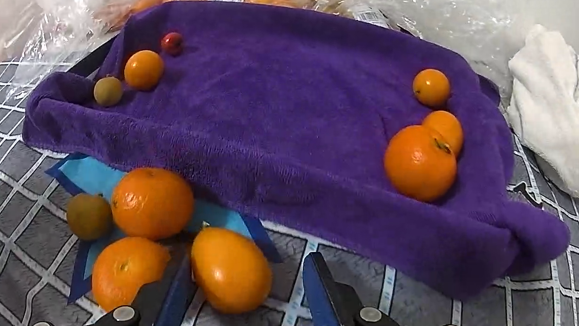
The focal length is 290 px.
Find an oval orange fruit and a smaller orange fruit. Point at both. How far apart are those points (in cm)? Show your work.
Oval orange fruit: at (231, 271), depth: about 11.0 cm
Smaller orange fruit: at (430, 84), depth: about 18.5 cm
Difference in the image plane: about 18.7 cm
Depth difference = 18.5 - 11.0 = 7.5 cm
Straight-line distance = sqrt(difference in the image plane^2 + depth difference^2) = sqrt(18.7^2 + 7.5^2) = 20.1 cm
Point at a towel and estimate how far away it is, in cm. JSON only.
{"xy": [278, 110], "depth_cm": 19.8}
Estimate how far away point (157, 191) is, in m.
0.127
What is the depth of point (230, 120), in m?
0.192
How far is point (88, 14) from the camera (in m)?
0.293
